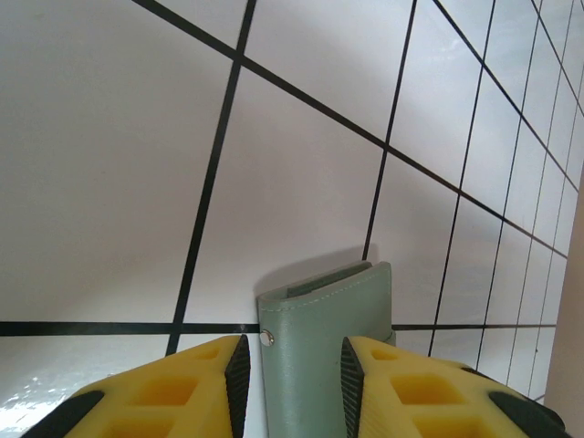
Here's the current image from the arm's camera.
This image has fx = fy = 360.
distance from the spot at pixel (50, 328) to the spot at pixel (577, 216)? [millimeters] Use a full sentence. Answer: The Euclidean distance from the spot at pixel (50, 328) to the spot at pixel (577, 216) measures 675 mm.
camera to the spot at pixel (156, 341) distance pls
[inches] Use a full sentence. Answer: The spot at pixel (156, 341) is at a depth of 4.8 in.
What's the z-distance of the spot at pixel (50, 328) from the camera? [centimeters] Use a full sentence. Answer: From where the picture was taken, the spot at pixel (50, 328) is about 10.0 cm away.
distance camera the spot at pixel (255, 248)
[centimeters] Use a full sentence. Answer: From where the picture was taken, the spot at pixel (255, 248) is about 14.5 cm away.
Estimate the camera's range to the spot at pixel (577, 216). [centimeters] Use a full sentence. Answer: Measured from the camera, the spot at pixel (577, 216) is 54.6 cm away.
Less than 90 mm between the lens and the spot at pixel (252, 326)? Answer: No
